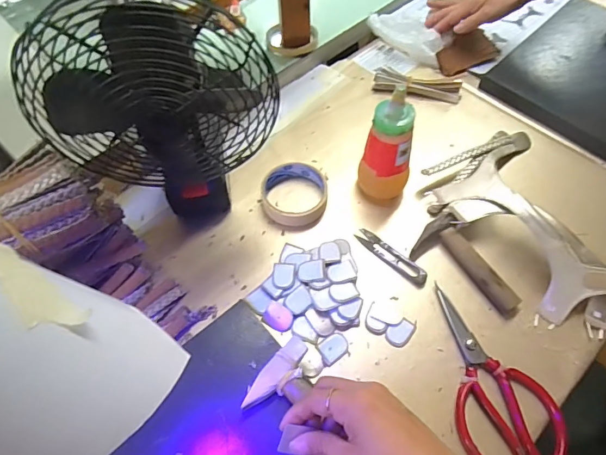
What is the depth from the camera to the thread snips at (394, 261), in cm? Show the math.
Edges: (355, 233), (425, 283)
Actual span across the view ≈ 10.4 cm
Span in pixels = √((425 − 355)² + (283 − 233)²) = 86 px
Focal length ≈ 420 px
Depth = focal length × actual span ÷ span in pixels = 420 × 10.4 ÷ 86 = 50.8 cm
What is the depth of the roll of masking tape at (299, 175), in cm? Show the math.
Edges: (261, 194), (327, 194)
Actual span across the view ≈ 8.7 cm
Span in pixels = 327 − 261 = 66 px
Depth = focal length × actual span ÷ span in pixels = 420 × 8.7 ÷ 66 = 55.4 cm
